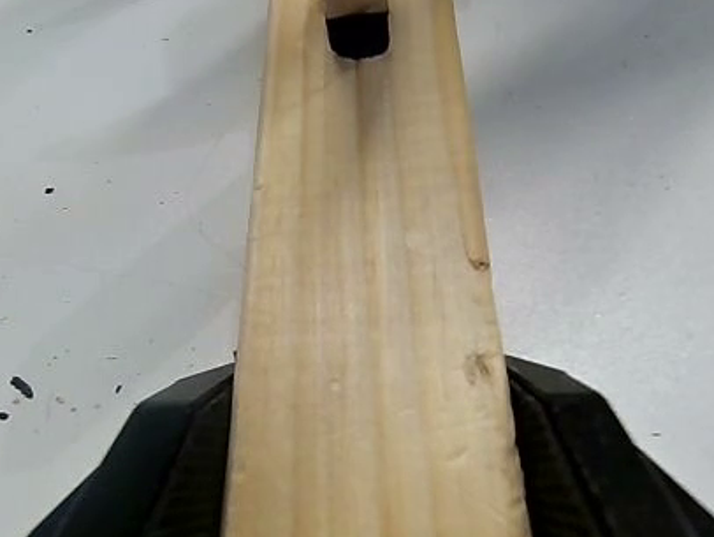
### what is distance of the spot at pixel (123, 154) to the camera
15.1 centimetres.

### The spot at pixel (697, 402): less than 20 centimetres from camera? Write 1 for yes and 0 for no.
1

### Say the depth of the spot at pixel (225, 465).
7.0 centimetres.

